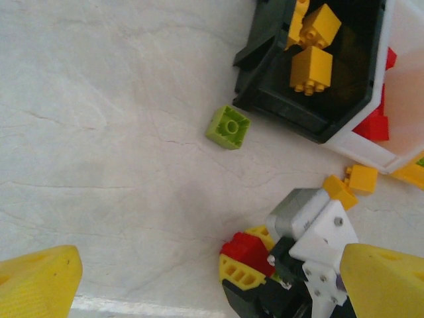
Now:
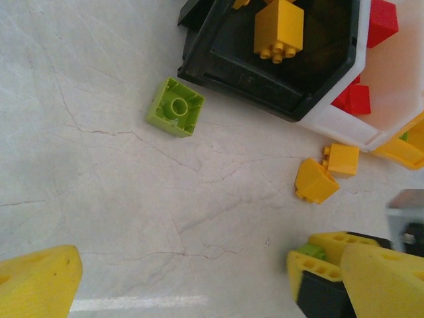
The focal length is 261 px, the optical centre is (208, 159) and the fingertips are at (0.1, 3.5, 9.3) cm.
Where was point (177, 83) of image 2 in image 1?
[231, 109]
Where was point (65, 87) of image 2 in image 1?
[153, 108]
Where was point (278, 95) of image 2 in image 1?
[307, 122]
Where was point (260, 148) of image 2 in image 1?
[290, 163]
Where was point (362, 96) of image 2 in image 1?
[381, 125]
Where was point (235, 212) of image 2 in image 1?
[267, 213]
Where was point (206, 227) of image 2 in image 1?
[243, 222]
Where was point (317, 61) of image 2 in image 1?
[342, 96]
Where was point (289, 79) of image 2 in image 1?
[317, 109]
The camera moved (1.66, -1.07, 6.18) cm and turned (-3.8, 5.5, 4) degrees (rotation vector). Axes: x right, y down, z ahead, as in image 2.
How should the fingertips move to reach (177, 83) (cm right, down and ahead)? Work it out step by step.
Same point in image 1: (231, 109)
Lens distortion: small
Corrected for the turn = (231, 109) rotated by (3.8, -5.5, -4) degrees = (202, 90)
Parallax in x = 202 − 177 = 25 px
Pixels from centre = 202 − 208 = -6 px
Depth = (focal length × move right − pixels from centre × move ahead) ÷ parallax = (261 × 1.66 − (-6) × 6.18) ÷ 25 = (433.26 − (-37.08)) ÷ 25 = 470.34 ÷ 25 = 18.8 cm
Right of the camera = (x − centre x) × depth ÷ focal length = (177 − 208) × 18.8 ÷ 261 = -2.2 cm
Down from the camera = (y − centre y) × depth ÷ focal length = (83 − 159) × 18.8 ÷ 261 = -5.5 cm
From the fingertips = (right, down, depth) − fingertips = (-2.2, -5.5, 18.8) − (0.1, 3.5, 9.3) = (-2.3, -9.0, 9.5) cm
If I closed now, would that point be between the fingertips? no
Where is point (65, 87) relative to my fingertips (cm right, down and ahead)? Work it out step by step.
Same point in image 1: (153, 108)
Lens distortion: small
Corrected for the turn = (153, 108) rotated by (3.8, -5.5, -4) degrees = (121, 93)
Parallax in x = 121 − 65 = 56 px
Pixels from centre = 121 − 208 = -87 px
Depth = (focal length × move right − pixels from centre × move ahead) ÷ parallax = (261 × 1.66 − (-87) × 6.18) ÷ 56 = (433.26 − (-537.66)) ÷ 56 = 970.92 ÷ 56 = 17.3 cm
Right of the camera ≈ -9.6 cm
Down from the camera ≈ -4.9 cm
From the fingertips = (right, down, depth) − fingertips = (-9.6, -4.9, 17.3) − (0.1, 3.5, 9.3) = (-9.7, -8.4, 8.0) cm
If I closed now, would that point be between the fingertips? no
